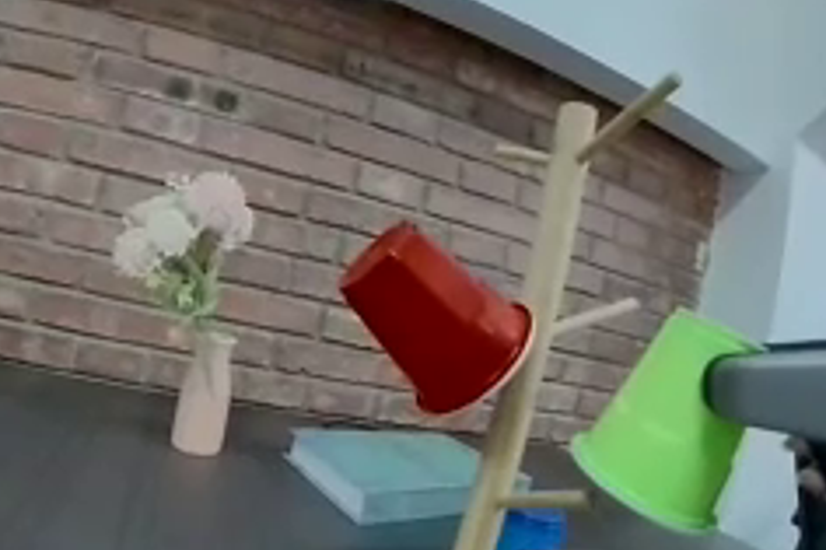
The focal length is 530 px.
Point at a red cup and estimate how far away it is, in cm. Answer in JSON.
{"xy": [453, 338], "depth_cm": 23.2}
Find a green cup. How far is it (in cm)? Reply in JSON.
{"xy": [656, 450], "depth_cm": 18.6}
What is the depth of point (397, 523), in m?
0.487
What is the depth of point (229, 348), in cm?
56.5
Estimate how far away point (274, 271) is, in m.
0.793
